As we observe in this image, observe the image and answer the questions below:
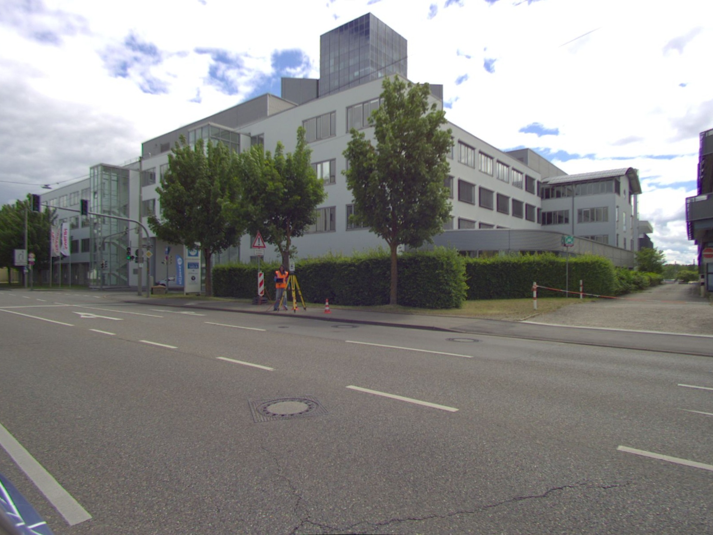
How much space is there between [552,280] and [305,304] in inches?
517

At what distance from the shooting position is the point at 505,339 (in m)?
10.5

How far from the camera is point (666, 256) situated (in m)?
57.8

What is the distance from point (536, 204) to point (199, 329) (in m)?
57.6

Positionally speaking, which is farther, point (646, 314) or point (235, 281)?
point (235, 281)

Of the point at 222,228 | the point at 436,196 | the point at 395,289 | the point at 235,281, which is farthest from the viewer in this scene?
the point at 235,281

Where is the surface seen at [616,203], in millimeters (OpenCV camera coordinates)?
(34259, -8196, 58909)

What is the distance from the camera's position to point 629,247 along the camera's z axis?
67.0 m

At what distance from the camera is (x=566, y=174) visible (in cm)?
7651

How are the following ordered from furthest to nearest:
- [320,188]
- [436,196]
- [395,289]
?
[320,188], [395,289], [436,196]

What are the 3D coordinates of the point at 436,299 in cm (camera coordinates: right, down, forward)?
(307, 121, 1724)

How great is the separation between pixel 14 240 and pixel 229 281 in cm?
4378

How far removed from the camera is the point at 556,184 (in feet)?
205

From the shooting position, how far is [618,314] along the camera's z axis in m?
15.0

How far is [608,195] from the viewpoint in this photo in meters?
59.4

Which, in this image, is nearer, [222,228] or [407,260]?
[407,260]

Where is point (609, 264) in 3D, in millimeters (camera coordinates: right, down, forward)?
(14156, -188, 25011)

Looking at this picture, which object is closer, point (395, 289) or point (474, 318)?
point (474, 318)

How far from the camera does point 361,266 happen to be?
2021cm

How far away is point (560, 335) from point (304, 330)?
6529 millimetres

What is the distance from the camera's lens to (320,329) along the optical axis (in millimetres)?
12245

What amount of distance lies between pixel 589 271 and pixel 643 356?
17350 mm

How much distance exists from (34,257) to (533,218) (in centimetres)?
6253
